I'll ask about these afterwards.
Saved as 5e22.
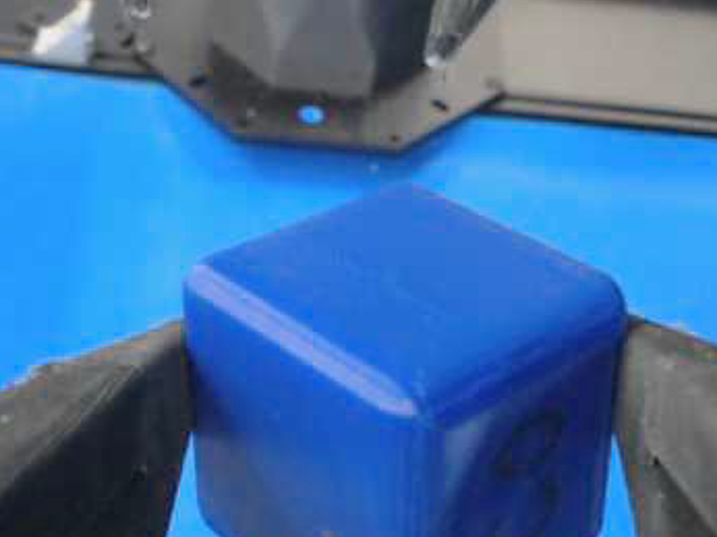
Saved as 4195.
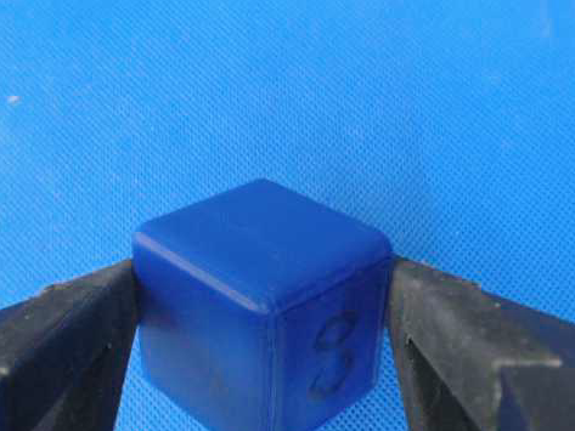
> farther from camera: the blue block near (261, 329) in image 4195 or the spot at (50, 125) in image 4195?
The spot at (50, 125) in image 4195.
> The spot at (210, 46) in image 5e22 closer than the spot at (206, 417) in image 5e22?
No.
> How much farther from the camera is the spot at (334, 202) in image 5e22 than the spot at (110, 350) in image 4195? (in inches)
21.3 inches.
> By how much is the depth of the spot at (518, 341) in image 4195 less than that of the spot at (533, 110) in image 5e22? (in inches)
24.5 inches.
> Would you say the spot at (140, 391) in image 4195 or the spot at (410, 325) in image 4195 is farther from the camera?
The spot at (140, 391) in image 4195.
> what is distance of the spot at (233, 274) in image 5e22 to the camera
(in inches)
5.8 inches.
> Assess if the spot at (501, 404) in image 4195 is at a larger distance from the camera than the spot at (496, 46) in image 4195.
No.
